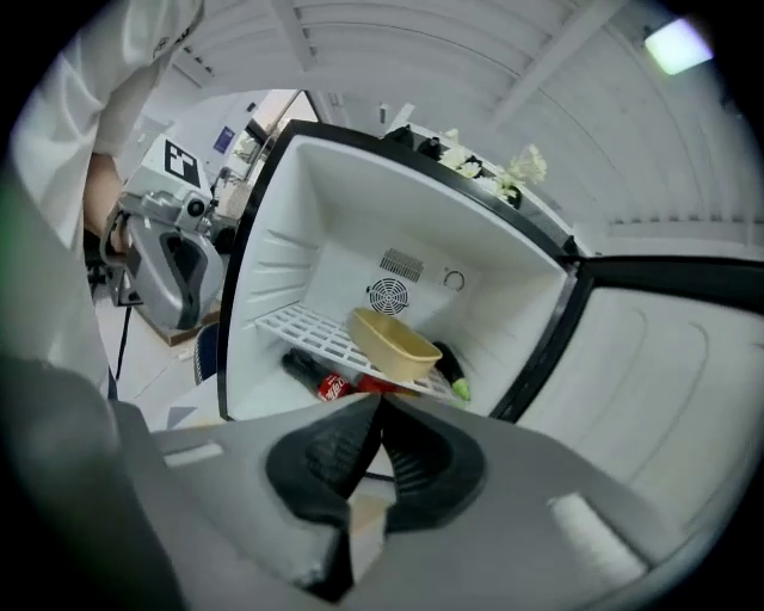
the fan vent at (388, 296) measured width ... 8.4 cm.
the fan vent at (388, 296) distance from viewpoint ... 39.4 cm.
